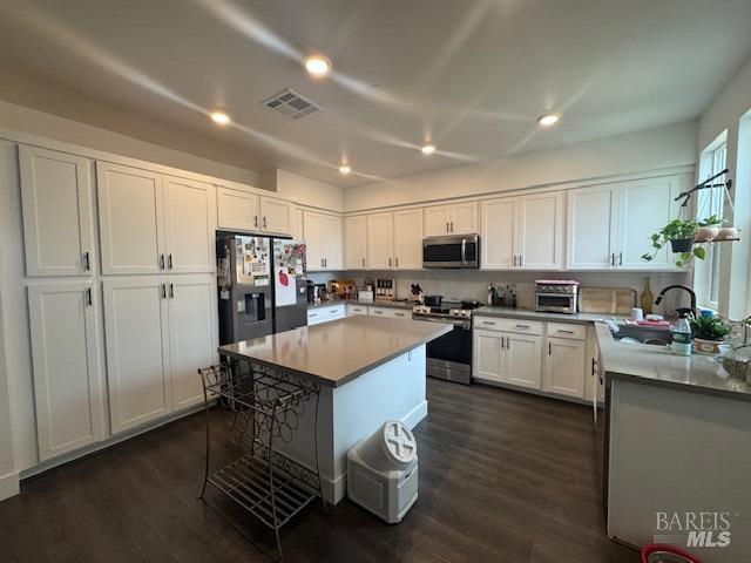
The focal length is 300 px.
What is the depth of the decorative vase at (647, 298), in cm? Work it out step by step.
Endpoints: (647, 276), (647, 314)
True size ≈ 38.2 cm
Size in pixels = 314 − 276 = 38 px
Distance = focal length × true size ÷ size in pixels = 300 × 38.2 ÷ 38 = 301.6 cm
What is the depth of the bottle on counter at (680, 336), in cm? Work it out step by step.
Endpoints: (683, 316), (680, 354)
True size ≈ 22.3 cm
Size in pixels = √((683 − 680)² + (354 − 316)²) = 38 px
Distance = focal length × true size ÷ size in pixels = 300 × 22.3 ÷ 38 = 176.1 cm
